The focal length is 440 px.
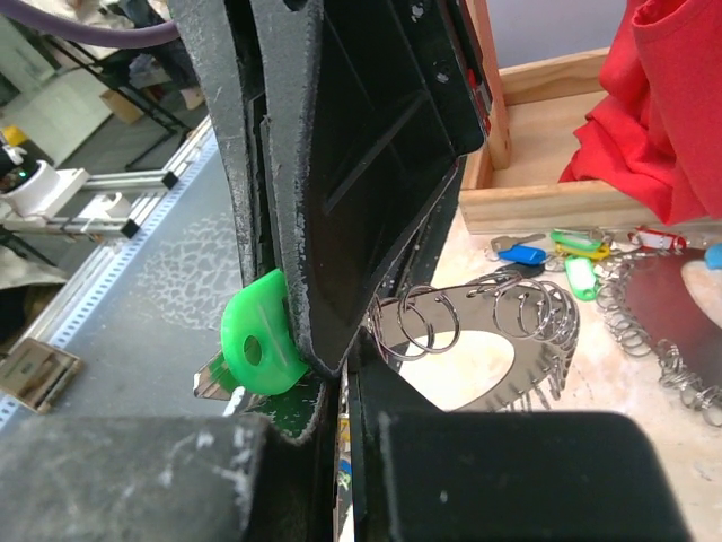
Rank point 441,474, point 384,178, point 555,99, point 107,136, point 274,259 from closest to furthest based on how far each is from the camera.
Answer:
point 441,474
point 274,259
point 384,178
point 555,99
point 107,136

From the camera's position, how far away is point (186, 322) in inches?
22.21

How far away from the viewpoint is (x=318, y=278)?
0.09 m

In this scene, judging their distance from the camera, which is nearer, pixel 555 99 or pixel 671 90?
pixel 671 90

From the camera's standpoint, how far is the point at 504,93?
0.58 m

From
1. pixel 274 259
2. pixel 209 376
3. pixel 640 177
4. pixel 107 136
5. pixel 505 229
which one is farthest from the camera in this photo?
pixel 107 136

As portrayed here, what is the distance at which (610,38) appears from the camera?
2.019 feet

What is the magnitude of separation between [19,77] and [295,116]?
447.9cm

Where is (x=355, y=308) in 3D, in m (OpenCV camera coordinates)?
(-0.001, 0.008, 0.105)

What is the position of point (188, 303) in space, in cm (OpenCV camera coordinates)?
(-22.9, 3.8, 58.7)

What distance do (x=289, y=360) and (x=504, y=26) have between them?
0.71 m

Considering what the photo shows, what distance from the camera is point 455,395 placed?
0.38 meters

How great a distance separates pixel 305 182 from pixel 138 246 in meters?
0.73

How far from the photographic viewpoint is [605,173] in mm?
396

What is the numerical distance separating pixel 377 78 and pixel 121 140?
389.2 cm

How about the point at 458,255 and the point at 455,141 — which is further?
the point at 458,255

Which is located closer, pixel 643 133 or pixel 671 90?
pixel 671 90

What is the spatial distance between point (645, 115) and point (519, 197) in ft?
0.42

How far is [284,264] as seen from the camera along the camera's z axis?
91 millimetres

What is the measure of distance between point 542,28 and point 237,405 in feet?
2.13

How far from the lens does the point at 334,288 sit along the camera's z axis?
0.10 meters

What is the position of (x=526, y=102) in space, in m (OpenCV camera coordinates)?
(0.217, -0.226, 0.576)

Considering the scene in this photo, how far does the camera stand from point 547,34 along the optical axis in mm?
635
